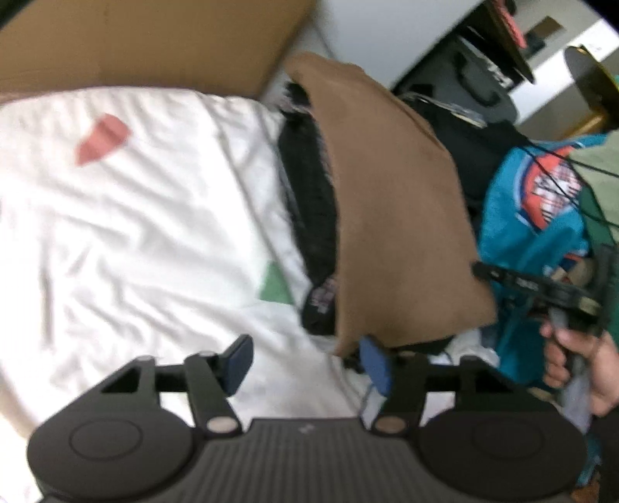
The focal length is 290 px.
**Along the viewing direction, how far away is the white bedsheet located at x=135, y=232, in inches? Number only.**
8.1

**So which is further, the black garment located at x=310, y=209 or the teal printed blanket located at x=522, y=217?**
teal printed blanket

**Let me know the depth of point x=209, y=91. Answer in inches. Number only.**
11.8

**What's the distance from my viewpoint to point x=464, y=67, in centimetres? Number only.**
45.8

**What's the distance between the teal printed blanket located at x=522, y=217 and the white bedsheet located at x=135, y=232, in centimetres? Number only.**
44.9

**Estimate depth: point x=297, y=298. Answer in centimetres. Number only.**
25.2

